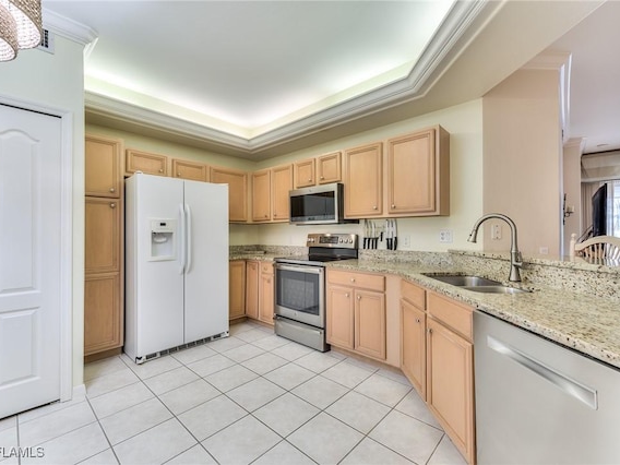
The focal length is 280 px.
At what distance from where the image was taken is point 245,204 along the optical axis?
14.0ft

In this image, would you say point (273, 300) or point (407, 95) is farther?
point (273, 300)

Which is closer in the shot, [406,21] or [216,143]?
[406,21]

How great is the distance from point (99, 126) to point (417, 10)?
3356 millimetres

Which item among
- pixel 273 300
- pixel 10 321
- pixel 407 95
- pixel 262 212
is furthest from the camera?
pixel 262 212

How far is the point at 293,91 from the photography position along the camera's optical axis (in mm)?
3207

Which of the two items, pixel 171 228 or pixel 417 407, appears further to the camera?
pixel 171 228

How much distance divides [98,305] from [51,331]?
759 mm

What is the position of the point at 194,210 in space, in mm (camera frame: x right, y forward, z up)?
(-1257, 3140, 243)

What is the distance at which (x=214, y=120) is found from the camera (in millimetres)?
3912

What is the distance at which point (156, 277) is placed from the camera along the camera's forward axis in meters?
2.84

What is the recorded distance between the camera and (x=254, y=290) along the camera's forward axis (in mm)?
3789

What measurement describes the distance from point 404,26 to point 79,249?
9.83 feet

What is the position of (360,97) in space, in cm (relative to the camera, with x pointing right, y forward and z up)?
(49, 273, 130)

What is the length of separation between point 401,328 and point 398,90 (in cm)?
205

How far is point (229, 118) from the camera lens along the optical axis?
394cm

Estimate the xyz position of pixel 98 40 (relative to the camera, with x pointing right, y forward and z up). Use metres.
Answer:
(-1.73, 2.38, 1.57)

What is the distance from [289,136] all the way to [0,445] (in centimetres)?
343

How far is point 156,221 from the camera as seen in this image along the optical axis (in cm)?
285

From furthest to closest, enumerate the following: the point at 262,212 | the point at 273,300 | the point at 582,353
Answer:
the point at 262,212
the point at 273,300
the point at 582,353

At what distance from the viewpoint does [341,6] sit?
197 centimetres

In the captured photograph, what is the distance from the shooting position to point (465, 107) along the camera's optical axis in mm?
2575

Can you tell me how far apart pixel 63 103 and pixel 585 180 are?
330 inches
